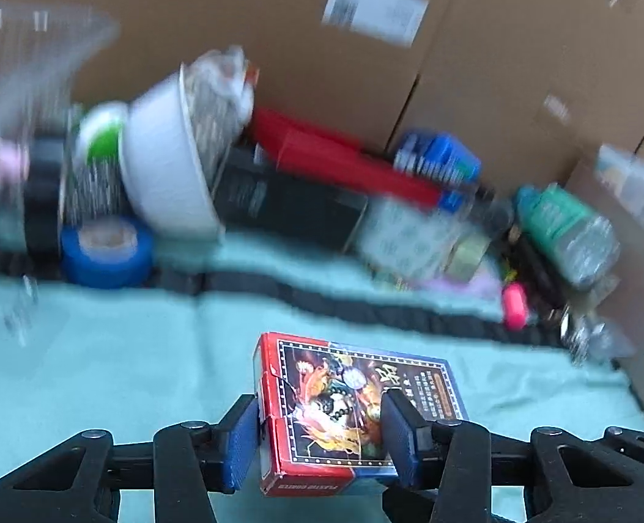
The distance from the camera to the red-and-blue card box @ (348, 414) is 138 millimetres.
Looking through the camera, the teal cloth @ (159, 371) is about 209 millimetres away.
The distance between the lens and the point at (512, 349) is 330 millimetres.
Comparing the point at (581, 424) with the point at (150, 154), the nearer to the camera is the point at (150, 154).
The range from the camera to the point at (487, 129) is 425 millimetres.
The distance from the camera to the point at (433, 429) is 106 millimetres.
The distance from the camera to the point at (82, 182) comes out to 257 millimetres.
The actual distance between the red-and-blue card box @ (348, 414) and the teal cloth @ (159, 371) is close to 113 millimetres.
